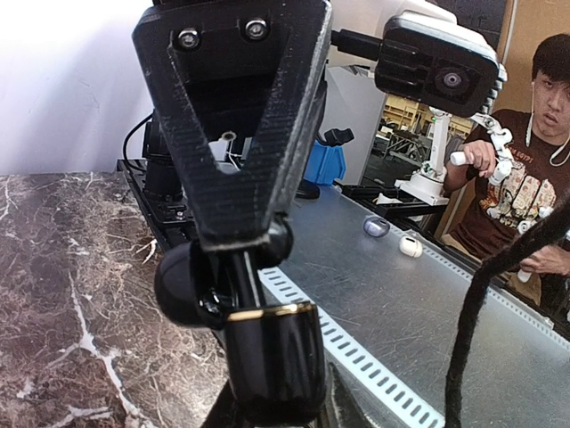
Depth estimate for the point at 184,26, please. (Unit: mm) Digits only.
82

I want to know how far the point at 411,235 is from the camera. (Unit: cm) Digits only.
63.1

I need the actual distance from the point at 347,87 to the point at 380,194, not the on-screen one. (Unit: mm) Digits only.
614

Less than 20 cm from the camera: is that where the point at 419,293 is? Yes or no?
no

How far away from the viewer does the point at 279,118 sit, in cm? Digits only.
7.7

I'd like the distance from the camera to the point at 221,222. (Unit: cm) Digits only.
7.1

